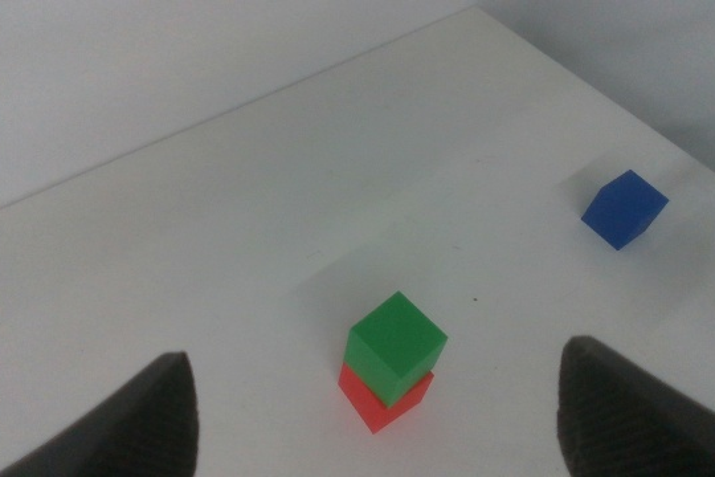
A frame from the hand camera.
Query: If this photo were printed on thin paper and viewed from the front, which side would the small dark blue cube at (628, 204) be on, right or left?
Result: Right
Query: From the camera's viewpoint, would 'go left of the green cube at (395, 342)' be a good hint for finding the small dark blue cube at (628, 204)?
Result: No
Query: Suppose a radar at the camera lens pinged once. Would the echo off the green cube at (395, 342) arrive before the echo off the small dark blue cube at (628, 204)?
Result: Yes
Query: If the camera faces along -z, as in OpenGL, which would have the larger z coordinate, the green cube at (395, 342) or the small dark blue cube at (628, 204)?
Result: The green cube
